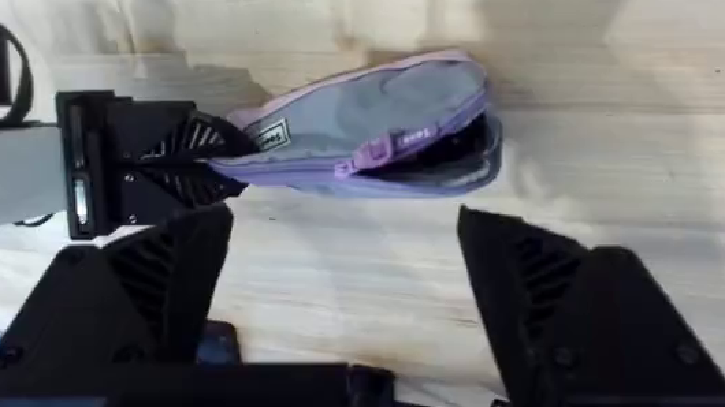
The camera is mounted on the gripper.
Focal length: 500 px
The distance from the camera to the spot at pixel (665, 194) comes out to 37.2 centimeters.
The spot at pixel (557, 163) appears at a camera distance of 38.1 centimeters.
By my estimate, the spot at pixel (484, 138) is 33.2 centimeters from the camera.
